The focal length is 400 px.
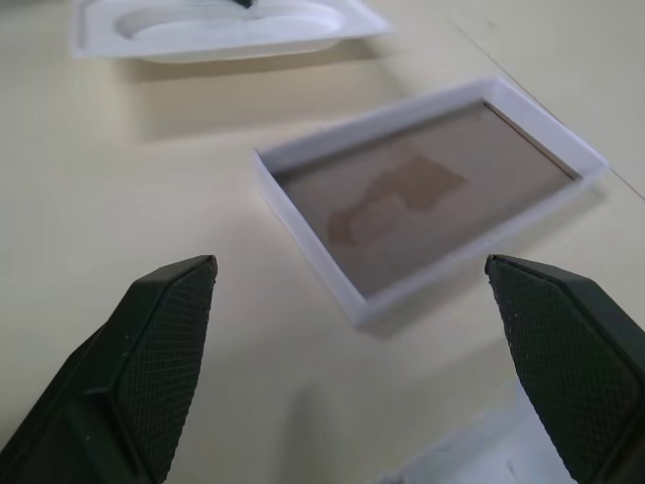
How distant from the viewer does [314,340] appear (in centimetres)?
15.3

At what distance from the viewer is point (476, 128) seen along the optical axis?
0.241 meters

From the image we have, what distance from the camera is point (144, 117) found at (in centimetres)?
21.5

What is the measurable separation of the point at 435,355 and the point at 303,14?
10.43 inches

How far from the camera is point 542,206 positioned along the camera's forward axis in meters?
0.207

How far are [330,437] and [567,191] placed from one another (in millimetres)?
180

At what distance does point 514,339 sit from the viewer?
0.295 feet

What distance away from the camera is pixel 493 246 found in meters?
0.188

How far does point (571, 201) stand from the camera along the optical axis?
212 mm

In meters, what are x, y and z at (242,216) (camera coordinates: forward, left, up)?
(0.184, 0.034, 0.012)

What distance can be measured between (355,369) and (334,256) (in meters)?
0.050

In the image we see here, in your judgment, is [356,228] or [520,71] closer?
[356,228]

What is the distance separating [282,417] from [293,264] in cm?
6.2

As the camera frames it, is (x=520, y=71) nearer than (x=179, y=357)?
No

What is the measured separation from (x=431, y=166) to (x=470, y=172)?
0.022m

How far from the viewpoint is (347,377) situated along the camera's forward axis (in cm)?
14.6

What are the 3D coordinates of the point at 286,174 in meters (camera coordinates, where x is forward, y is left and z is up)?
(0.203, 0.015, 0.034)

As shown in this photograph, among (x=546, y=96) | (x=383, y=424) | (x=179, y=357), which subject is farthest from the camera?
(x=546, y=96)

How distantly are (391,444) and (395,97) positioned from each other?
0.199 meters

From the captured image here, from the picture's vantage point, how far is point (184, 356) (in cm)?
7.9

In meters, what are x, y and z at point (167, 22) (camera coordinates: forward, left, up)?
(0.273, 0.103, 0.152)

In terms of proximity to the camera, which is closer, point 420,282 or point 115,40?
point 420,282

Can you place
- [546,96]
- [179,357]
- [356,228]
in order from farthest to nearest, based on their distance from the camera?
1. [546,96]
2. [356,228]
3. [179,357]
